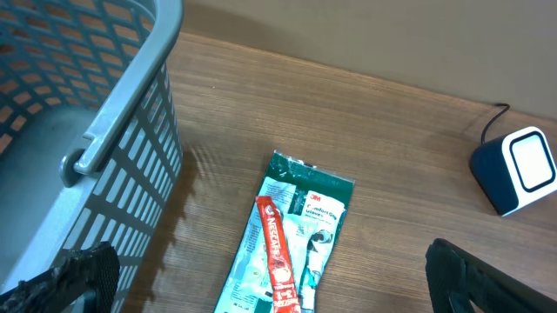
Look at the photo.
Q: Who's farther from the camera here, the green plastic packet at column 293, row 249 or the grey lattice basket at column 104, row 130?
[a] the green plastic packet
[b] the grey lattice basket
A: a
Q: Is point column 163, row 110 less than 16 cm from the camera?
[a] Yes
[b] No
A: b
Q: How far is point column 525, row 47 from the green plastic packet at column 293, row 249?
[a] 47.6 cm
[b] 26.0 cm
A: a
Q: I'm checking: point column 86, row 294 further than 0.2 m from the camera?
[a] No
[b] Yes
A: a
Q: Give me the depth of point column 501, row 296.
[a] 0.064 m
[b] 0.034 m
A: a
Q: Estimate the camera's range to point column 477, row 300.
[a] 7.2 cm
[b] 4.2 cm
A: a
